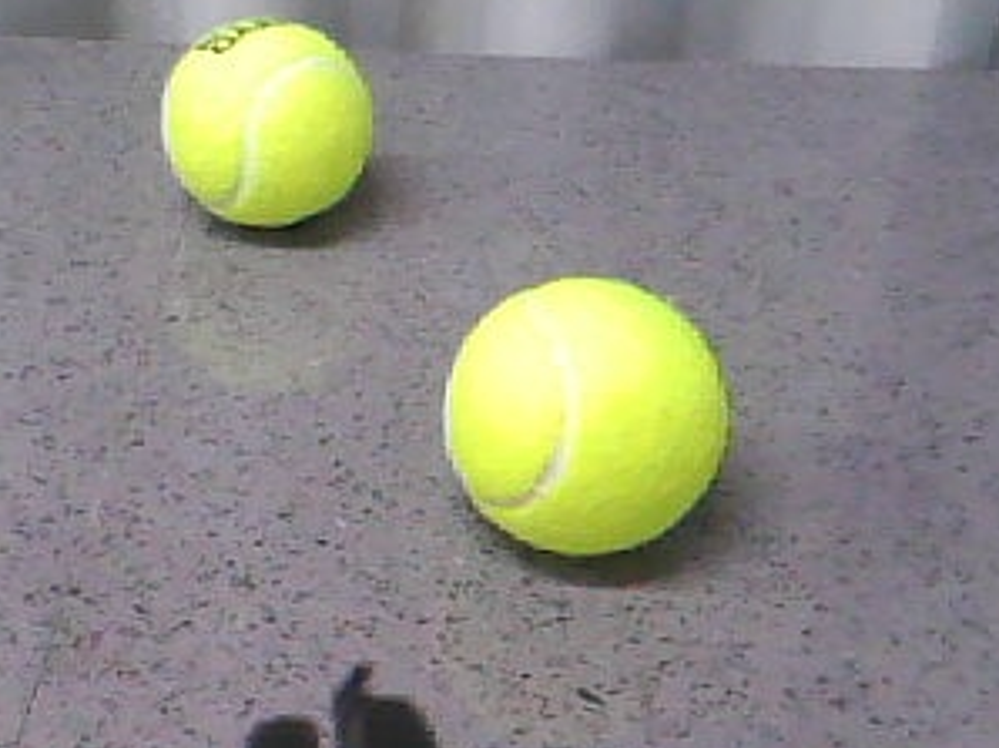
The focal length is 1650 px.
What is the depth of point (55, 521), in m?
0.414
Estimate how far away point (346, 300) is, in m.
0.505
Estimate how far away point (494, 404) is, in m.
0.380
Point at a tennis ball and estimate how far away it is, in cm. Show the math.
Location: (581, 394)
Opposite edges: (444, 417), (729, 417)
Span in the image = 729 - 444 = 285 px
True span ≈ 6.6 cm
Distance from the camera = focal length * true span / span in the image = 1650 * 6.6 / 285 = 38.2 cm
